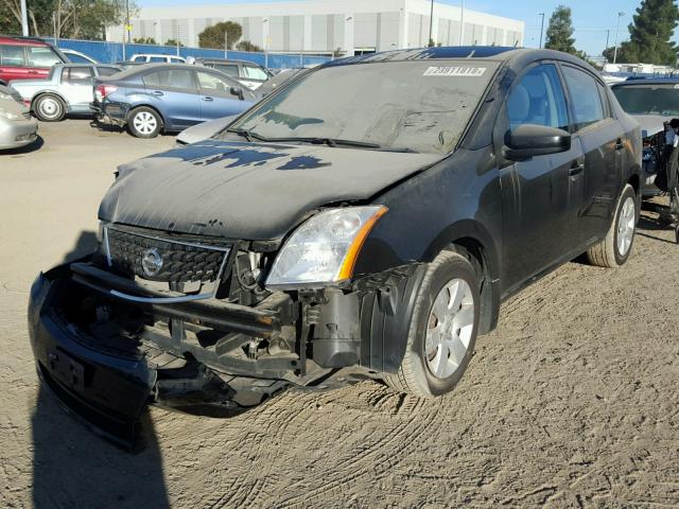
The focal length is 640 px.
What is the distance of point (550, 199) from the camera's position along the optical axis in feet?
13.2

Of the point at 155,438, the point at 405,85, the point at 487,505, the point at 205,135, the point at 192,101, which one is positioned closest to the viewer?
the point at 487,505

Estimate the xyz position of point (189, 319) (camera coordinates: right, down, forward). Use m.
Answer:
(-0.62, 0.27, 2.67)

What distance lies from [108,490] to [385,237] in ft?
5.11

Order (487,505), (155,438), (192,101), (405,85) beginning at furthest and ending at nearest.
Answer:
1. (192,101)
2. (405,85)
3. (155,438)
4. (487,505)

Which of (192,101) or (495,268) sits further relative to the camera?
(192,101)

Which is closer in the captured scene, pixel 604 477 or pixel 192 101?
pixel 604 477

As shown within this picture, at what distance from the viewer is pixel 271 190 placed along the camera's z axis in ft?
9.57

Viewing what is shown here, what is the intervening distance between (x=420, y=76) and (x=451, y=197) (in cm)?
112

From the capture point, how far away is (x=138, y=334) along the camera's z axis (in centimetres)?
304

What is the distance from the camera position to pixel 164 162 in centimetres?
348

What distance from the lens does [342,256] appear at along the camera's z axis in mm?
2658

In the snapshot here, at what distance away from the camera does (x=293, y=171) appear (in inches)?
123

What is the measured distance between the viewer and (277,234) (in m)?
2.66

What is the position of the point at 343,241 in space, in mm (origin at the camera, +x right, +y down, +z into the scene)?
(15, -55, 2682)

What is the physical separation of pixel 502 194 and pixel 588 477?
5.01 feet

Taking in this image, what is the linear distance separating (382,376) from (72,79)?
16832 mm

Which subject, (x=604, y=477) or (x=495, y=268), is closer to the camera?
(x=604, y=477)

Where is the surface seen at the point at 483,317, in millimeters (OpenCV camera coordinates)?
(809, 355, 3617)

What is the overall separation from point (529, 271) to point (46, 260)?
4.07 metres

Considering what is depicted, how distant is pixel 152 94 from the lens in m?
14.8

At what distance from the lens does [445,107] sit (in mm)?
3680

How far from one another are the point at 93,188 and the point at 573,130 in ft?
21.4
